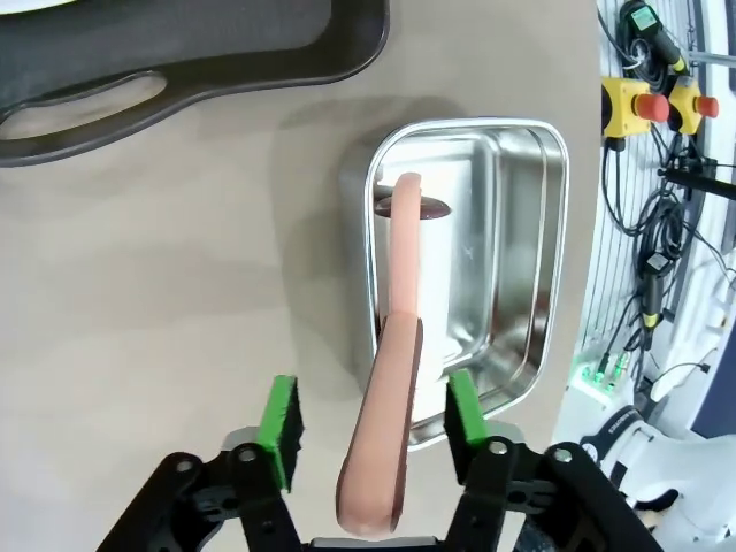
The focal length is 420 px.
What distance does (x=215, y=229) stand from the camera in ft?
0.657

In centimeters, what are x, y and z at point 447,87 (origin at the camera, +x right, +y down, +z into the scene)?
(4.8, -11.5, 22.5)

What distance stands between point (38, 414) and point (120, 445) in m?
0.057

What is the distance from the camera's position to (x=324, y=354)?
0.835 feet

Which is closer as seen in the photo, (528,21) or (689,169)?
(528,21)

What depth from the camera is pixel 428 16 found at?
0.204 meters

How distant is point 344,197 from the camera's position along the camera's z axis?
218 mm

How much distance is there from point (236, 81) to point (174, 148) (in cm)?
4.8

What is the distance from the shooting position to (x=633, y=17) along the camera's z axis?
1.380 ft

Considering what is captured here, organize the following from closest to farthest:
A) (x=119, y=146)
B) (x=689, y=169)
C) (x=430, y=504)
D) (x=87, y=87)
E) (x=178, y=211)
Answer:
(x=87, y=87)
(x=119, y=146)
(x=178, y=211)
(x=430, y=504)
(x=689, y=169)

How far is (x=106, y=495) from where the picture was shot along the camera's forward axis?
0.723 ft

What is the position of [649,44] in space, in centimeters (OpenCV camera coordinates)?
(41.3, -34.8, 43.7)

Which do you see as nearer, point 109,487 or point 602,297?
point 109,487

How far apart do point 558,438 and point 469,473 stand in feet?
2.157

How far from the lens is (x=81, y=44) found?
0.449 ft

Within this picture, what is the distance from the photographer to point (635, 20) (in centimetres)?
42.0

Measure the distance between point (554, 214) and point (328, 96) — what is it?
14.4 centimetres

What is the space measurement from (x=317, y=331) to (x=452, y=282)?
96mm

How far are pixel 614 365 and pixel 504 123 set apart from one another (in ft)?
2.056

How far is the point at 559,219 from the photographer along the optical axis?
8.85 inches

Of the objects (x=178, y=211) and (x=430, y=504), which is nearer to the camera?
(x=178, y=211)

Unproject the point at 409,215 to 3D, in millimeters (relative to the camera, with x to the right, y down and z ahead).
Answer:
(18, -29, 178)

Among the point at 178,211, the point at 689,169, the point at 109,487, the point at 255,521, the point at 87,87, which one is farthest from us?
the point at 689,169
